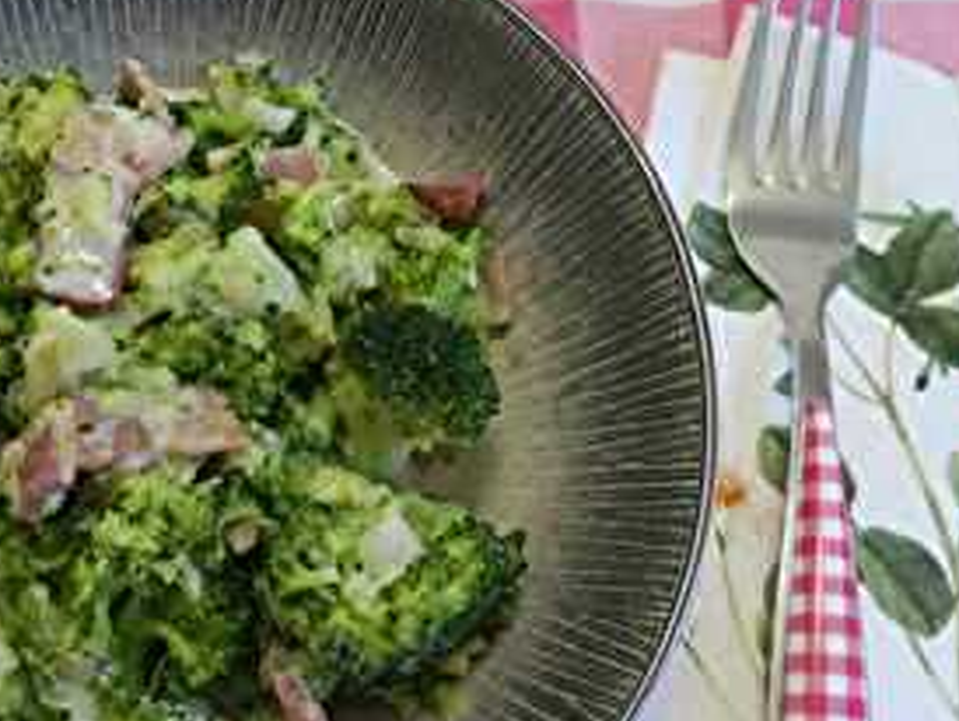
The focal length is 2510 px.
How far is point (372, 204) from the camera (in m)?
0.461
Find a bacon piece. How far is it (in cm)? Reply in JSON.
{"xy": [110, 442], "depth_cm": 42.6}
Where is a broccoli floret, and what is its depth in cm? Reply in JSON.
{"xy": [117, 610], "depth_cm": 42.8}
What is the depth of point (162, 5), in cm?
49.3
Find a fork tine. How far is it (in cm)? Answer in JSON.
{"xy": [754, 82], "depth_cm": 50.5}
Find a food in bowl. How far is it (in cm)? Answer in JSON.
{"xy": [106, 456], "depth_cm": 42.6}
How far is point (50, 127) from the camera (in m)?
0.459
